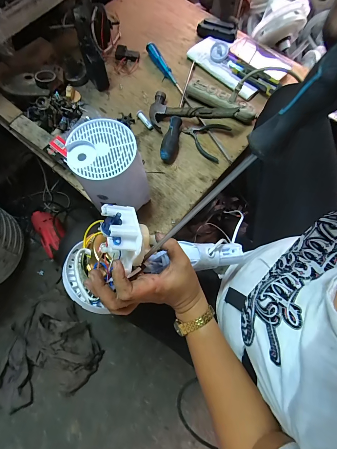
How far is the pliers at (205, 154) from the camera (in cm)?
56.4
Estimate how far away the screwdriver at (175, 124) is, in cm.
58.3
